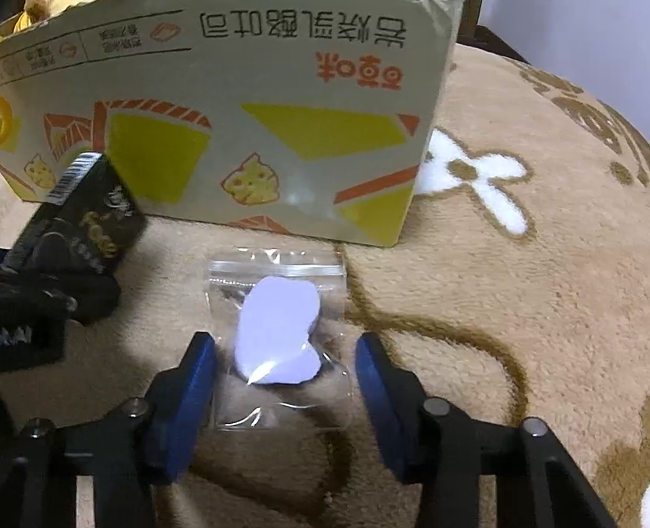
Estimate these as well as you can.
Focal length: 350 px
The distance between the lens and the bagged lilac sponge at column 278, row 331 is 4.6 inches.
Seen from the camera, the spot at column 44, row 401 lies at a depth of 4.0 inches.
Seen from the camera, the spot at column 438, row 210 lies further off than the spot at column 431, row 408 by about 3.5 inches.
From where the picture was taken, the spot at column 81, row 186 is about 4.4 inches away.
